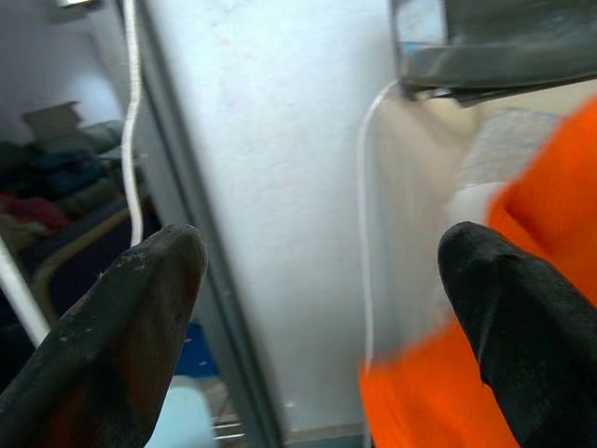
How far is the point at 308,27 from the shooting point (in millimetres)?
560

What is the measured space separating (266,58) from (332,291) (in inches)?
17.13

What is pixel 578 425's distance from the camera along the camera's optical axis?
0.06m

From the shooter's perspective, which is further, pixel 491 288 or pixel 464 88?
pixel 464 88

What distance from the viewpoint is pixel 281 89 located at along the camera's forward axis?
1.965 feet

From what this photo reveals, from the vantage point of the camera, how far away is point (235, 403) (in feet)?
2.60

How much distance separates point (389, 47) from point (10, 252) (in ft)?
3.31

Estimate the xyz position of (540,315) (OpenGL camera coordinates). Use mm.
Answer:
(41, -16, -64)

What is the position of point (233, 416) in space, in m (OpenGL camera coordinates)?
(-0.153, -0.421, -0.821)

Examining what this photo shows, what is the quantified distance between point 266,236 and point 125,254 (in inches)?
24.81

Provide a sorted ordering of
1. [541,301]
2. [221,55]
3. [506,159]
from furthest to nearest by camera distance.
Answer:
[221,55]
[506,159]
[541,301]

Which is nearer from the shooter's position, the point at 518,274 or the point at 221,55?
the point at 518,274

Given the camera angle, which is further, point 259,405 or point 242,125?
point 259,405

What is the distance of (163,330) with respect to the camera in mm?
73

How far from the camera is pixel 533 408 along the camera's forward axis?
0.07 meters

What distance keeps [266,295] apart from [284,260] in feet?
0.29

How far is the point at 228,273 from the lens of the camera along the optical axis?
735mm

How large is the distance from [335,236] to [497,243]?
0.61 meters

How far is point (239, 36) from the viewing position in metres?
0.57

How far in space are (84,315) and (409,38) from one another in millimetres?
452

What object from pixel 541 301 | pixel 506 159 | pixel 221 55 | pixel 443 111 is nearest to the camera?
pixel 541 301

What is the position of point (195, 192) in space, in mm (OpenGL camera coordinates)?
(-190, 56, -663)

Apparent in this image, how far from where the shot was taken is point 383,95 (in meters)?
0.46
